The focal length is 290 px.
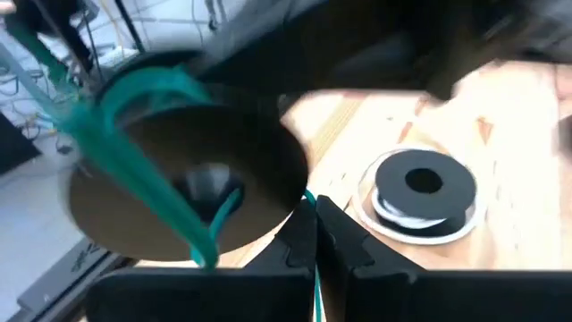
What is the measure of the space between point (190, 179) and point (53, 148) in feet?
7.683

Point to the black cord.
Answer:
(420,182)

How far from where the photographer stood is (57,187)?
1577 millimetres

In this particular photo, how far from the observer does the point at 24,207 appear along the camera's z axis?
58.84 inches

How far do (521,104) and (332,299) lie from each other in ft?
1.127

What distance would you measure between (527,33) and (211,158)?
0.101 metres

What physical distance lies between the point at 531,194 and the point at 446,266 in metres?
0.100

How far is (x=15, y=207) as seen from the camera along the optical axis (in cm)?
150.6

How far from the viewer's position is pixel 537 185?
0.753ft

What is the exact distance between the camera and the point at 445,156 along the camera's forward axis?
222 mm

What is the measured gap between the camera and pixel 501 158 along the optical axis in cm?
25.5

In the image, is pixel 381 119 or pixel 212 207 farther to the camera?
pixel 381 119

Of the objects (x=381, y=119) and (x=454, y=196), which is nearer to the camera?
(x=454, y=196)

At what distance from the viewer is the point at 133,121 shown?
0.259ft

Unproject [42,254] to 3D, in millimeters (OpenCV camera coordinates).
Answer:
(-1076, 397, 1253)

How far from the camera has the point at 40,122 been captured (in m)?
2.063

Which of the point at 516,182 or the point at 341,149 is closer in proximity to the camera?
the point at 516,182

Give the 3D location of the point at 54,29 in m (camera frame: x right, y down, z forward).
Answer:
(-1.765, -1.014, 2.156)
